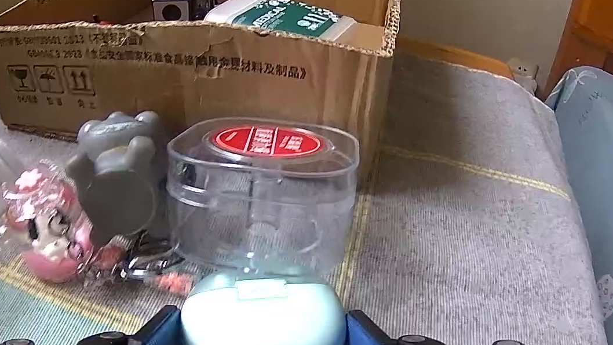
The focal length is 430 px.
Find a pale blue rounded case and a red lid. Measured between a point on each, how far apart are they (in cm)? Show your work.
Pale blue rounded case: at (264, 333), depth: about 12.2 cm
Red lid: at (267, 141), depth: about 14.6 cm
Offset in the image plane: about 5.9 cm
Depth offset = 14.6 - 12.2 = 2.4 cm
Distance = sqrt(offset in the image plane^2 + depth offset^2) = sqrt(5.9^2 + 2.4^2) = 6.4 cm
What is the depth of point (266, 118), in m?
0.21
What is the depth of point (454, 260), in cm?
19.1
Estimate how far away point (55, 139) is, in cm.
25.7
